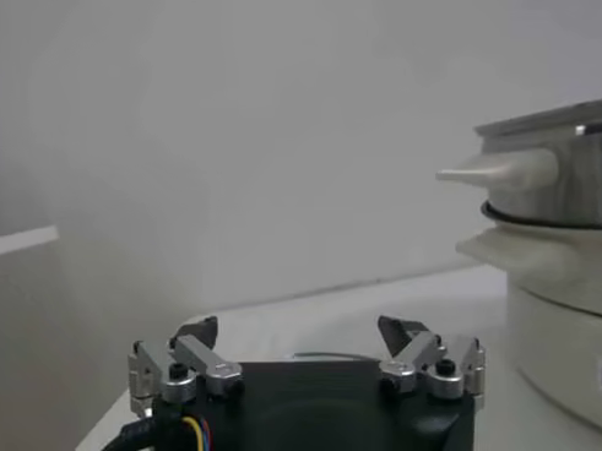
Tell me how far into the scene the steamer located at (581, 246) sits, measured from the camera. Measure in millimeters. 252 mm.
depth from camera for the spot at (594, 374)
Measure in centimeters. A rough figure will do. 26 cm.
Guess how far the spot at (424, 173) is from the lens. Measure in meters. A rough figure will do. 0.67 m.
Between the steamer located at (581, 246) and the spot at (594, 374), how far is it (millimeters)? 85 mm.
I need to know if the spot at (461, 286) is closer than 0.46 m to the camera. No.
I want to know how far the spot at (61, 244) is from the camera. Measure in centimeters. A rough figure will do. 72 cm.
